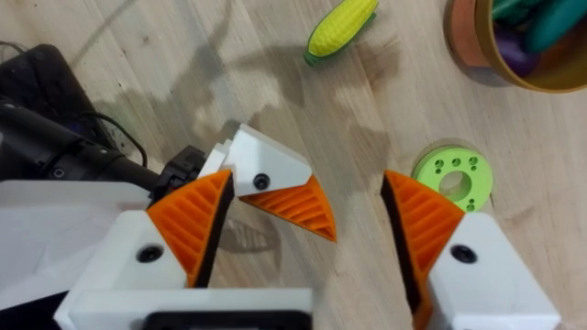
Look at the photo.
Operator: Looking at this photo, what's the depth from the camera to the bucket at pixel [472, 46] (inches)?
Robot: 11.7 inches
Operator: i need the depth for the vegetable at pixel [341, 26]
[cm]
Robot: 32.4 centimeters
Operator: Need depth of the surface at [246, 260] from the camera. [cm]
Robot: 42.5 centimeters
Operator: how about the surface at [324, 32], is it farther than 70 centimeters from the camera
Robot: No
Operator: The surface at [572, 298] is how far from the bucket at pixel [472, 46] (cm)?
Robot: 39.2 centimeters
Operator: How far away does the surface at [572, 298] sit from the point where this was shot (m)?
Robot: 0.453 meters
